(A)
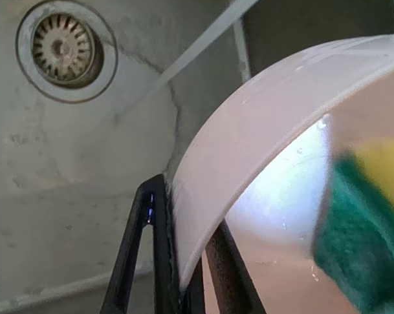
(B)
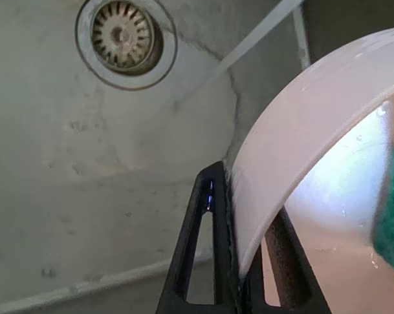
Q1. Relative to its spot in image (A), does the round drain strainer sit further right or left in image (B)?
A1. Right

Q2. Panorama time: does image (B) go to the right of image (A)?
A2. No

